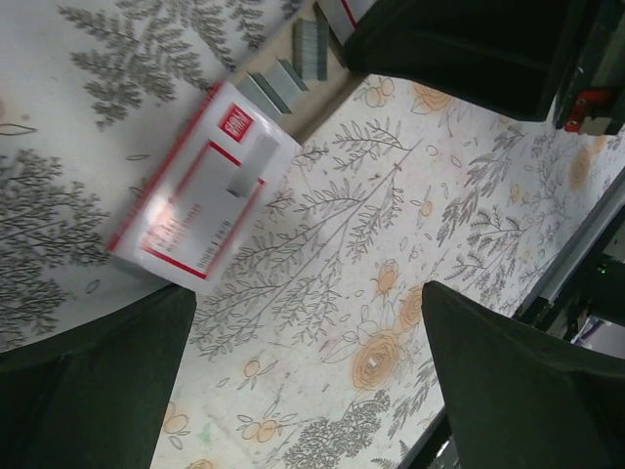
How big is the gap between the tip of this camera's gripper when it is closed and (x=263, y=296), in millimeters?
32

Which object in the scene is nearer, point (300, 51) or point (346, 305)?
point (300, 51)

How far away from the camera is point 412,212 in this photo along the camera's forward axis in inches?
8.59

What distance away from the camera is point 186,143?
127 mm

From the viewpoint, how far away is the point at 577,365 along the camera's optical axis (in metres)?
0.069

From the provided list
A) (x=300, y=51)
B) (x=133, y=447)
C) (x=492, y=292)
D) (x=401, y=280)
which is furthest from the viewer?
(x=492, y=292)

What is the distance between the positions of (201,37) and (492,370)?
136 mm

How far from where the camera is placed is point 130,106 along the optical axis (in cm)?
12.3

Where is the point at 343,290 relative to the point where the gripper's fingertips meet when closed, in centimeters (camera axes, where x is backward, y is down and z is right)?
(-5.3, 0.9, 1.9)

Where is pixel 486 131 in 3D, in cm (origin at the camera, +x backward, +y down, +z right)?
(-23.9, -6.9, 10.9)

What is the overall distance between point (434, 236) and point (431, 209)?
19 millimetres

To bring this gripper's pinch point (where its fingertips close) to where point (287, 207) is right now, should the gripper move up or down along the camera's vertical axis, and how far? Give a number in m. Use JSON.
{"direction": "up", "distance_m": 0.033}

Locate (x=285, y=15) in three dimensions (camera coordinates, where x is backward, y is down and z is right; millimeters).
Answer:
(-145, -86, -11)

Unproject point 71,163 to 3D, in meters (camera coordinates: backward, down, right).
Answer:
(-0.118, -0.024, -0.076)

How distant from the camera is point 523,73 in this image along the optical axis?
119mm

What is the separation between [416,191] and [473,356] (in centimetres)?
12.8

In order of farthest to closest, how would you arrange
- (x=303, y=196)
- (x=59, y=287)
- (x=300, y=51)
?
(x=303, y=196)
(x=300, y=51)
(x=59, y=287)

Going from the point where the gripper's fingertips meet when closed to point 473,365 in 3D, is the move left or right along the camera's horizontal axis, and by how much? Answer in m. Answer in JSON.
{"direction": "right", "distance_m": 0.047}

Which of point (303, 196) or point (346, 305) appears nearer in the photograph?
point (303, 196)

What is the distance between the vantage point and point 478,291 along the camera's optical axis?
11.28 inches

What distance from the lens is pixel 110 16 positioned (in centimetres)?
11.3

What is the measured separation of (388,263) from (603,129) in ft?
0.402

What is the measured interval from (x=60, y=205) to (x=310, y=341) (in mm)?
129

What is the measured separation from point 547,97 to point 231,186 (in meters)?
0.108

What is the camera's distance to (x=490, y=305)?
1.001 ft

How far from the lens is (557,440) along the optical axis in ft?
0.225
